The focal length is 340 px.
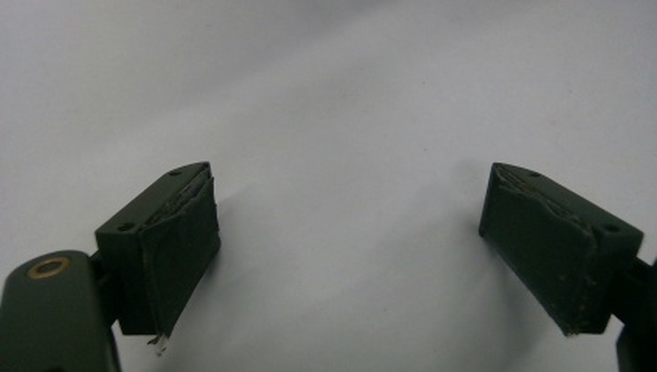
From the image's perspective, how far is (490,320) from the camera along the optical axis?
0.300ft

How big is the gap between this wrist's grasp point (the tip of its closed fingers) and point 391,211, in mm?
13

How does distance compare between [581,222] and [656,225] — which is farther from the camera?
[656,225]

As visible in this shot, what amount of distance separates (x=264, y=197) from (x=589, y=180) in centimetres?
10.7

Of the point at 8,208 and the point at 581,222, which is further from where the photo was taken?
the point at 8,208

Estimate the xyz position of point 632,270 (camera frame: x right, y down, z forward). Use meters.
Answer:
(0.056, 0.015, 0.061)

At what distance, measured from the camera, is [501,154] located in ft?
0.38

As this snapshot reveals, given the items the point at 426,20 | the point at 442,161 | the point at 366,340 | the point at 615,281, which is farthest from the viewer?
the point at 426,20

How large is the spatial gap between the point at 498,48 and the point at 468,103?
33mm

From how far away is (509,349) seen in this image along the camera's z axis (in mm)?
88

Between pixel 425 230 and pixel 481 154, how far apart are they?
1.39 inches

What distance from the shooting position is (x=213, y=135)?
0.12m

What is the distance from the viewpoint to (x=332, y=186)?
0.11 m

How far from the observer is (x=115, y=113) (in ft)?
0.39

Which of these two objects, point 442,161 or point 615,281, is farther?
point 442,161

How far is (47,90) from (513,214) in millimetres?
161

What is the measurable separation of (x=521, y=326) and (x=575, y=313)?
0.03 m

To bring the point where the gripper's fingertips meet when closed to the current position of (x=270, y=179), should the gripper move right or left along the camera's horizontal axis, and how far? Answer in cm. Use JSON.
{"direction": "left", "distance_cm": 2.9}

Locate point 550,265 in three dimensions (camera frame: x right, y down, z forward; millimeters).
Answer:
(47, 17, 71)

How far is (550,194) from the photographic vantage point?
0.07m

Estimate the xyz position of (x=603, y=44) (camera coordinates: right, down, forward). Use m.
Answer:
(0.113, -0.059, 0.137)

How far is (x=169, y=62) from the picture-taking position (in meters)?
0.13

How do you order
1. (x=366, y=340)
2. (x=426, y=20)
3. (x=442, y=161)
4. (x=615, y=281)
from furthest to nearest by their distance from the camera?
1. (x=426, y=20)
2. (x=442, y=161)
3. (x=366, y=340)
4. (x=615, y=281)

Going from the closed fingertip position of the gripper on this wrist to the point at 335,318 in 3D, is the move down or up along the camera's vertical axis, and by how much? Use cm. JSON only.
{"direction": "down", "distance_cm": 3.4}

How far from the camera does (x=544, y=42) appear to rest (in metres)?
0.14

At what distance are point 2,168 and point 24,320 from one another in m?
0.09

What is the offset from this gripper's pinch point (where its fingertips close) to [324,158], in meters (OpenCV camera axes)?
(-0.011, -0.011, 0.001)
